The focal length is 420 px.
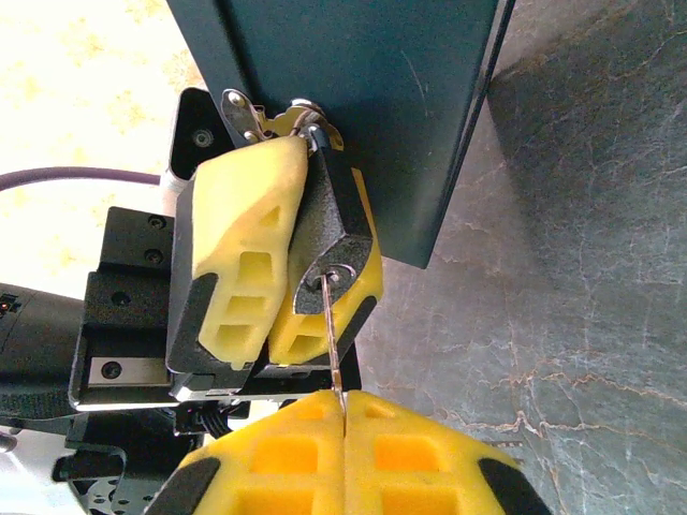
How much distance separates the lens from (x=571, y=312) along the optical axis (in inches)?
6.00

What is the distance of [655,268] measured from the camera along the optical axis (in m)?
0.13

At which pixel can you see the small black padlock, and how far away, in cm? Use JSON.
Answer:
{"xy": [338, 241], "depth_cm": 8.7}

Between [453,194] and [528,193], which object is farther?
[453,194]

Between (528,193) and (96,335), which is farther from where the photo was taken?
(528,193)

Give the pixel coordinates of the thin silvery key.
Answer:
(332, 343)

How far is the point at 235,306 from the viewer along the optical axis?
0.355 feet

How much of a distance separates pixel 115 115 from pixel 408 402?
21.19 inches

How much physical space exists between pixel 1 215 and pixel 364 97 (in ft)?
2.13

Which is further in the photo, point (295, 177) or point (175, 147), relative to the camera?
point (175, 147)

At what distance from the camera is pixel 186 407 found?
17.5cm

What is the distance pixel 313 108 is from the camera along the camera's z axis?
0.11m

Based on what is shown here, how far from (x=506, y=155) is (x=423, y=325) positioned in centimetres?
10.9

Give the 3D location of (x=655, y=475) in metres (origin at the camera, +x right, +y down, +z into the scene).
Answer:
(0.085, 0.062, 0.116)

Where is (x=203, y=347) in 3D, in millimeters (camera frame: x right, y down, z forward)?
(-39, 25, 114)

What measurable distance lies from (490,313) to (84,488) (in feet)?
0.77

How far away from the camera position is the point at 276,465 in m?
0.07

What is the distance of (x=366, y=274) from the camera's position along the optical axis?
0.375 ft

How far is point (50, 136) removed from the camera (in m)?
0.55
